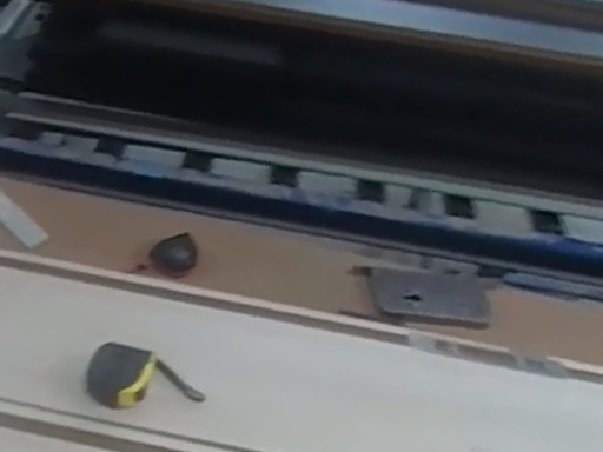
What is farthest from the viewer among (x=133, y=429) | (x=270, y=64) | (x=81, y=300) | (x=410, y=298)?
(x=270, y=64)

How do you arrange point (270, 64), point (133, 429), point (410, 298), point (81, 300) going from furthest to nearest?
point (270, 64) > point (410, 298) > point (81, 300) > point (133, 429)

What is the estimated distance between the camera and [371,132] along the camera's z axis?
5.201 feet

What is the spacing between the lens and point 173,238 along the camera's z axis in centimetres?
128.1

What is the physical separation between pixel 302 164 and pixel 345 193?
10.0 centimetres

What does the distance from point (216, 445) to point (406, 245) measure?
2.241ft

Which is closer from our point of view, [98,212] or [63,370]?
[63,370]

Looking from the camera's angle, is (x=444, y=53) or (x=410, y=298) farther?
(x=444, y=53)

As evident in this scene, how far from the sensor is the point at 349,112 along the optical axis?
1571 millimetres

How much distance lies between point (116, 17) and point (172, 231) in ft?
1.437

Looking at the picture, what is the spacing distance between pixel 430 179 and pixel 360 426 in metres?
0.634

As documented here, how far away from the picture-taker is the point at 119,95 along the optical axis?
5.141 ft

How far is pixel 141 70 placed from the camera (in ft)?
4.938

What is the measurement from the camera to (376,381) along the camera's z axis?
3.631ft

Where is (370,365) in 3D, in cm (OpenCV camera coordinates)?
(9.1, 18.8, 112.5)

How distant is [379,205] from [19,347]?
2.470ft

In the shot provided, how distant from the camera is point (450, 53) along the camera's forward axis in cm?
152.7

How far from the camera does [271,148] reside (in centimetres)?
154.9

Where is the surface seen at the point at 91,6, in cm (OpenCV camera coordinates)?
(-38.9, -40.7, 142.2)

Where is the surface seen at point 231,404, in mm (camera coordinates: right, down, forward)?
(-92, 229, 1049)

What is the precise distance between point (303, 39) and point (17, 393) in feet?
2.667

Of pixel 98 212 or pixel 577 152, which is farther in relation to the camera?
pixel 577 152

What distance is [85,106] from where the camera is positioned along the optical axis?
150.8 centimetres
